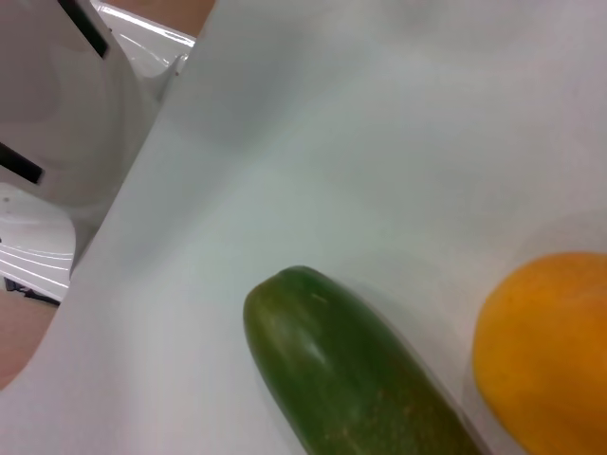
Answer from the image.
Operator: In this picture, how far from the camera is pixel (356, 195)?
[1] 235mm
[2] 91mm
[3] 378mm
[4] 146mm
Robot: [1]
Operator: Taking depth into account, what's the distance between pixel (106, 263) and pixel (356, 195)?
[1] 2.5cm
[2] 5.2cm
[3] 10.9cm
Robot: [3]
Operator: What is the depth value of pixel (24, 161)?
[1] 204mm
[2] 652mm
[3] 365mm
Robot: [2]
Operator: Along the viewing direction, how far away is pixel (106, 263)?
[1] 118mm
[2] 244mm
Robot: [2]
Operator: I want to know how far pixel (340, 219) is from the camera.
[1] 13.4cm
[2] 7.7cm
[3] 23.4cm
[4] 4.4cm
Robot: [3]
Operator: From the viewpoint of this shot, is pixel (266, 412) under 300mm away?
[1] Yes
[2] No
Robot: [1]
